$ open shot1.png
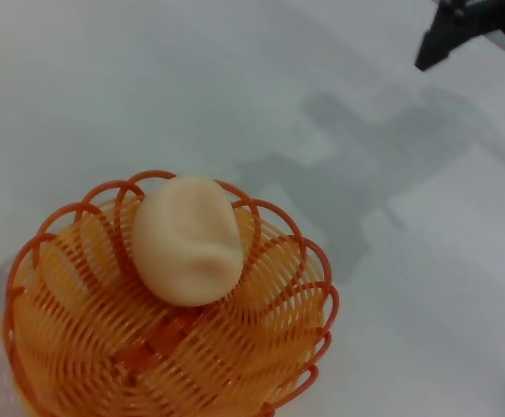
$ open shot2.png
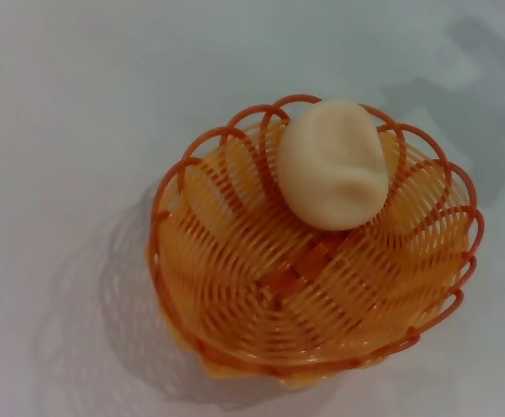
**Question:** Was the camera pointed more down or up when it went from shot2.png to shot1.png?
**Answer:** Up

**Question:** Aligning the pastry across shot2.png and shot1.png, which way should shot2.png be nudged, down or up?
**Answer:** Down

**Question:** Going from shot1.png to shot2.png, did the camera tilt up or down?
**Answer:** Down

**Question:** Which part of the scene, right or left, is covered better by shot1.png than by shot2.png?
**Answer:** Right

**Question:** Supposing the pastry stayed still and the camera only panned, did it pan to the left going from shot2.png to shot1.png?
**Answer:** No

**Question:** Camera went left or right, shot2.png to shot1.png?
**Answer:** Right

